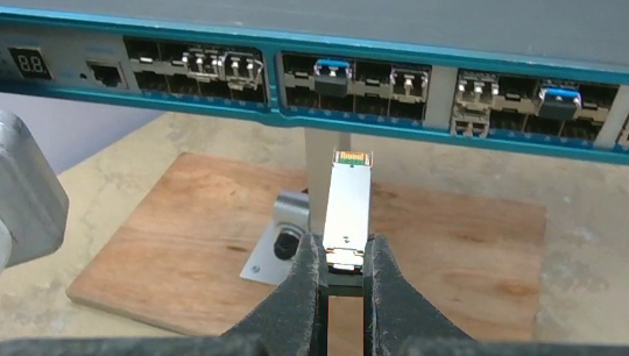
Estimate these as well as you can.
Q: Out of the spot at pixel (463,58) and the spot at pixel (598,250), which is closer in?
A: spot at pixel (463,58)
Q: the spot at pixel (534,92) vs the spot at pixel (444,292), which is further away
A: spot at pixel (444,292)
Q: Find the distance between the spot at pixel (520,300) and the camera. (in mm) Leave out the unit.
A: 417
Q: Can you tell how far the spot at pixel (325,178) is from the camera? (in mm) Leave out the unit.
A: 400
Q: Please report the distance between the lens and the spot at pixel (467,112). (in mm) Leave out the unit.
A: 189
Q: In the actual world, the spot at pixel (463,58) is how far from the spot at pixel (520,300)? (in mm) Leave out the unit.
A: 308
